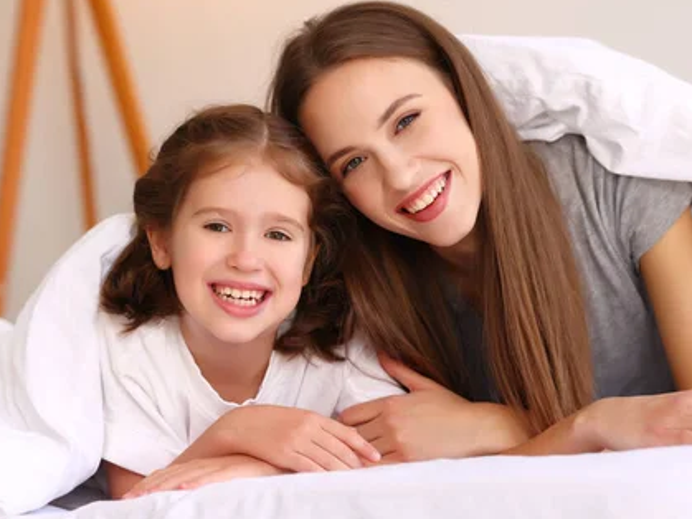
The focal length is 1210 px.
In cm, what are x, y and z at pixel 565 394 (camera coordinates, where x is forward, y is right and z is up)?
(138, 25, -15)

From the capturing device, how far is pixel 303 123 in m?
1.49

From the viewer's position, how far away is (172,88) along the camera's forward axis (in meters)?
2.69

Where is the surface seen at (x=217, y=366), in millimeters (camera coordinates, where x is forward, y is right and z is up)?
(1493, -159, -131)

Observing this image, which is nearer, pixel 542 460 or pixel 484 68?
pixel 542 460

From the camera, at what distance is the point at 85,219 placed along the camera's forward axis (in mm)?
2796

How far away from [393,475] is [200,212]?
49cm

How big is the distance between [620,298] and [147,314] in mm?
584

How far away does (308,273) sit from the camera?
1.51 metres

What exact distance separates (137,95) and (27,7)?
1.22 feet

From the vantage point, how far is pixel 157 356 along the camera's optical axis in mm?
1456

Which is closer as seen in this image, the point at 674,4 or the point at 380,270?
the point at 380,270

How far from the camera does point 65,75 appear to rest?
2817mm

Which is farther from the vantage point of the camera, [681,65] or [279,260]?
[681,65]

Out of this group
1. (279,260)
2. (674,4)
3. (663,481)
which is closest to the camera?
(663,481)

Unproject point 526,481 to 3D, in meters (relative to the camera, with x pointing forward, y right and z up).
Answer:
(0.99, 0.15, -0.18)

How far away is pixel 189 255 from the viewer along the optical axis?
1.42 meters

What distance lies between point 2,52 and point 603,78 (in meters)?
1.82

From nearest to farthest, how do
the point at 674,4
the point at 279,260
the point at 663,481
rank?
the point at 663,481
the point at 279,260
the point at 674,4

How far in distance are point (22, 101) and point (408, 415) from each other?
4.49 ft

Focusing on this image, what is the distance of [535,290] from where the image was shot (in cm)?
142

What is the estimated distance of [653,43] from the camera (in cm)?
225

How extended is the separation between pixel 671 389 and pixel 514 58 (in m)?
0.47
